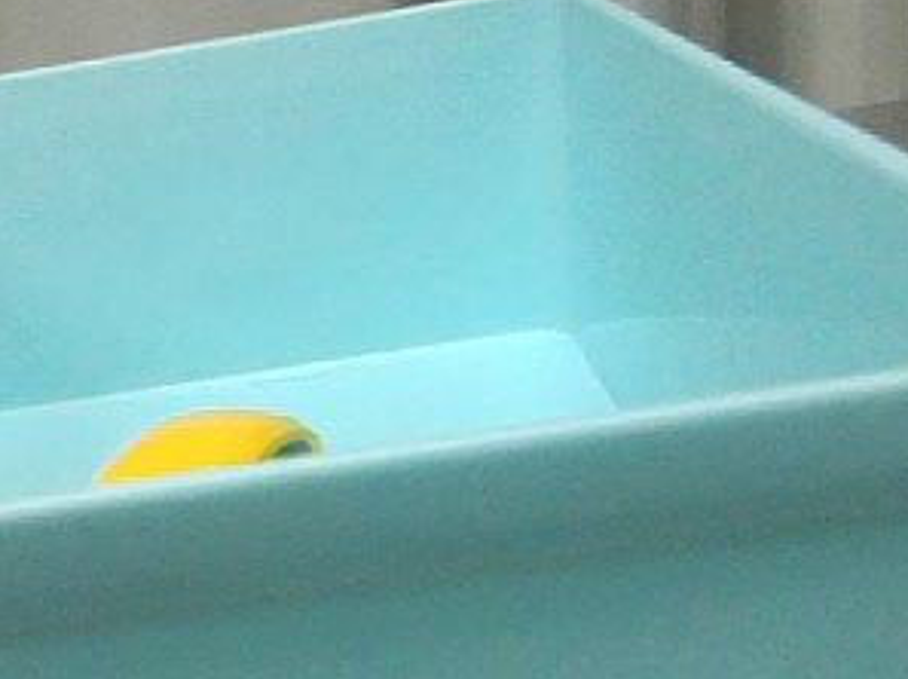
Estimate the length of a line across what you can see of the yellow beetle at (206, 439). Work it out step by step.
Actual size ≈ 4.0 cm
Opposite edges: (120, 453), (304, 425)
Apparent size = √((304 - 120)² + (453 - 425)²) = 186 px
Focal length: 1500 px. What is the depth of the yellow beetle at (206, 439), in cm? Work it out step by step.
Distance from the camera = focal length · actual size / apparent size = 1500 · 4.0 / 186 = 32.3 cm
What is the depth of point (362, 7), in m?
0.633
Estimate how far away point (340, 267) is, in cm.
44.3
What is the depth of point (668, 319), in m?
0.328
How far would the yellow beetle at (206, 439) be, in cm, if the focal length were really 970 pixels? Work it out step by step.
Distance from the camera = focal length · actual size / apparent size = 970 · 4.0 / 186 = 20.9 cm
